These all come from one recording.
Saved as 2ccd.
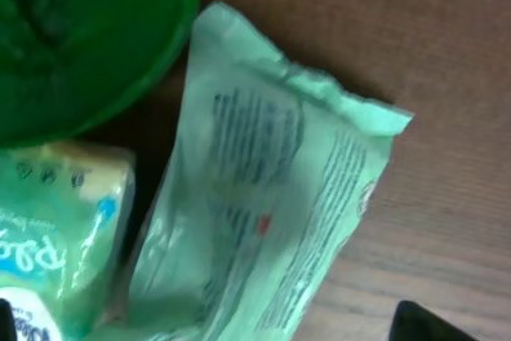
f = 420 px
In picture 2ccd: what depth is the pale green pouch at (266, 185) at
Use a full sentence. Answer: The range from the camera to the pale green pouch at (266, 185) is 11.6 centimetres.
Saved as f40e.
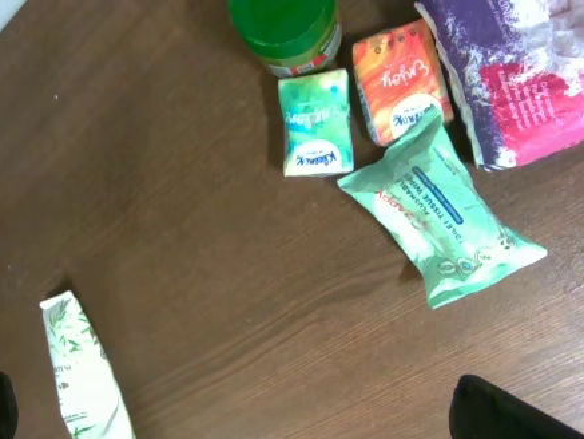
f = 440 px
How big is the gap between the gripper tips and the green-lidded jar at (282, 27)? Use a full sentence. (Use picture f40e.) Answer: Measured at the fingertips, my distance to the green-lidded jar at (282, 27) is 24.6 centimetres.
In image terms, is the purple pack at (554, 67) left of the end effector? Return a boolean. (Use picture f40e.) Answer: False
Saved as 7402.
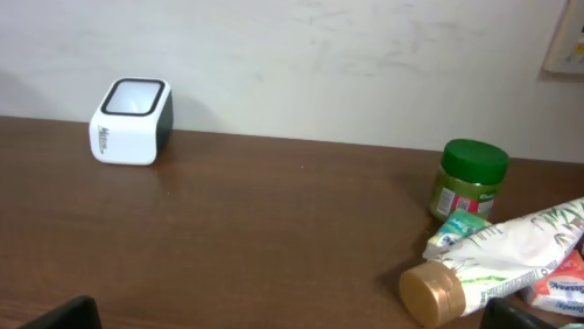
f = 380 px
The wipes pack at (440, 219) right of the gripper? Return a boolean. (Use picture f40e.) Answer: True
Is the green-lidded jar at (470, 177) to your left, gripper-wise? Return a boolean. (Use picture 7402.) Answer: False
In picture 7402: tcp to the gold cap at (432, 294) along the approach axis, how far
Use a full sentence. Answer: The axial distance from the jaws to the gold cap at (432, 294) is 15.2 centimetres.
